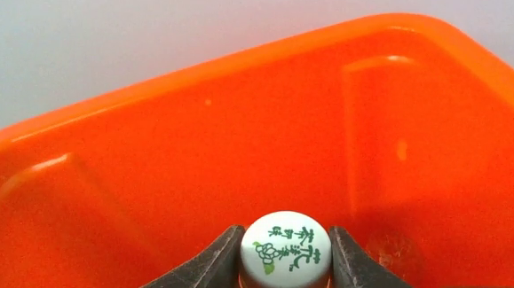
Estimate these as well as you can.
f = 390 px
How far are the tips of the gripper jaws from the bin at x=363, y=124 (cm)? No need to be exact.
=> About 16 centimetres
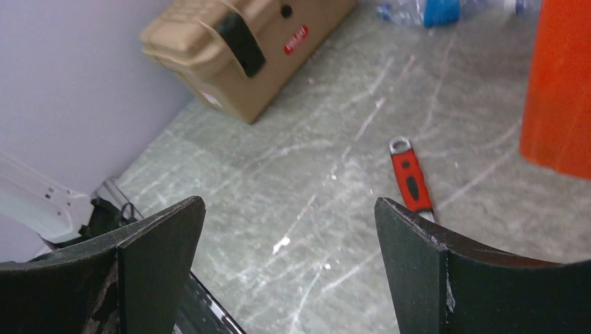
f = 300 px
How far are the tips of the gripper jaws from the red-handled wrench (cm)? No need to be exact.
=> About 33 centimetres
